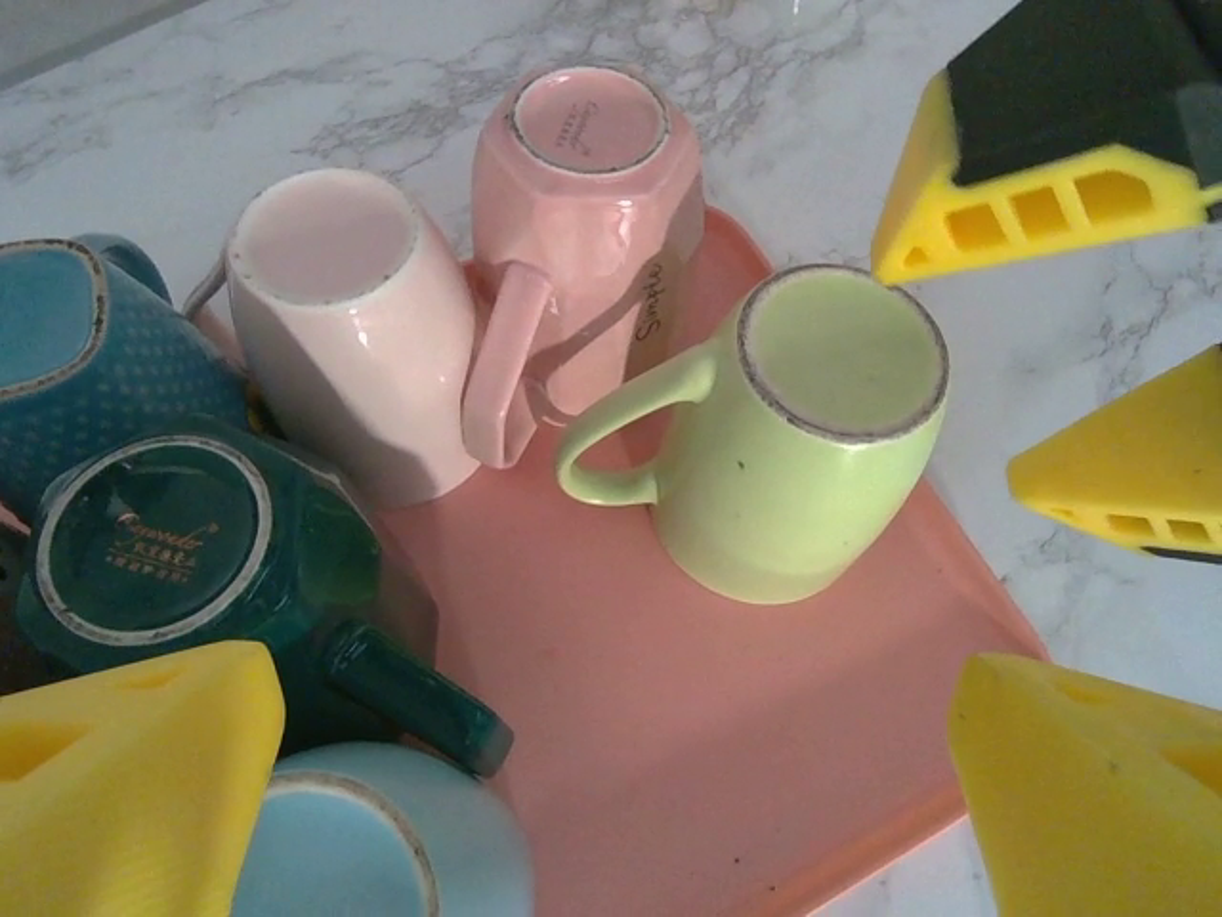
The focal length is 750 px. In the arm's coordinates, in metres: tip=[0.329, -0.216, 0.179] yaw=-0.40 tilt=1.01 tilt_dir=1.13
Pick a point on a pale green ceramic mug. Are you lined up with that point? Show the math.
Pale green ceramic mug: pixel (795, 449)
Where the gripper would land if it went straight down: (585, 787)
Gap right in the picture ≈ 0.051 m
Gap up in the picture ≈ 0.076 m
Picture right, in the arm's axes = (cos(yaw), sin(yaw)) = (cos(-0.40), sin(-0.40)) = (0.921, -0.389)
Picture up, in the arm's axes = (-sin(yaw), cos(yaw)) = (0.389, 0.921)
Move = gap right * picture right + gap up * picture up = 0.051 * (0.921, -0.389) + 0.076 * (0.389, 0.921) = (0.077, 0.050) m
Target = tip + move = (0.329, -0.216) + (0.077, 0.050) = (0.406, -0.166) m
Length of the move = sqrt(0.077^2 + 0.050^2) = 0.092 m
Lined up (within 0.02 m)? 0.092 >= 0.02, so no
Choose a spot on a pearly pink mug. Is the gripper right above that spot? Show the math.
Pearly pink mug: pixel (587, 190)
Where the gripper would land if it went straight down: (585, 787)
Gap right in the picture ≈ -0.007 m
Gap up in the picture ≈ 0.144 m
Picture right, in the arm's axes = (cos(yaw), sin(yaw)) = (cos(-0.40), sin(-0.40)) = (0.921, -0.389)
Picture up, in the arm's axes = (-sin(yaw), cos(yaw)) = (0.389, 0.921)
Move = gap right * picture right + gap up * picture up = -0.007 * (0.921, -0.389) + 0.144 * (0.389, 0.921) = (0.050, 0.135) m
Target = tip + move = (0.329, -0.216) + (0.050, 0.135) = (0.379, -0.081) m
Length of the move = sqrt(0.050^2 + 0.135^2) = 0.144 m
Lined up (within 0.02 m)? 0.144 >= 0.02, so no
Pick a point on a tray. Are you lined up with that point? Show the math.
Tray: pixel (718, 755)
Where the gripper would land if it went straight down: (585, 787)
Gap right in the picture ≈ 0.043 m
Gap up in the picture ≈ 0.011 m
Picture right, in the arm's axes = (cos(yaw), sin(yaw)) = (cos(-0.40), sin(-0.40)) = (0.921, -0.389)
Picture up, in the arm's axes = (-sin(yaw), cos(yaw)) = (0.389, 0.921)
Move = gap right * picture right + gap up * picture up = 0.043 * (0.921, -0.389) + 0.011 * (0.389, 0.921) = (0.044, -0.007) m
Target = tip + move = (0.329, -0.216) + (0.044, -0.007) = (0.373, -0.223) m
Length of the move = sqrt(0.044^2 + (-0.007)^2) = 0.045 m
Lined up (within 0.02 m)? 0.045 >= 0.02, so no
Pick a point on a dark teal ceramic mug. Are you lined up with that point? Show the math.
Dark teal ceramic mug: pixel (100, 358)
Where the gripper would land if it went straight down: (585, 787)
Gap right in the picture ≈ -0.127 m
Gap up in the picture ≈ 0.089 m
Picture right, in the arm's axes = (cos(yaw), sin(yaw)) = (cos(-0.40), sin(-0.40)) = (0.921, -0.389)
Picture up, in the arm's axes = (-sin(yaw), cos(yaw)) = (0.389, 0.921)
Move = gap right * picture right + gap up * picture up = -0.127 * (0.921, -0.389) + 0.089 * (0.389, 0.921) = (-0.082, 0.131) m
Target = tip + move = (0.329, -0.216) + (-0.082, 0.131) = (0.247, -0.085) m
Length of the move = sqrt((-0.082)^2 + 0.131^2) = 0.155 m
Lined up (within 0.02 m)? 0.155 >= 0.02, so no
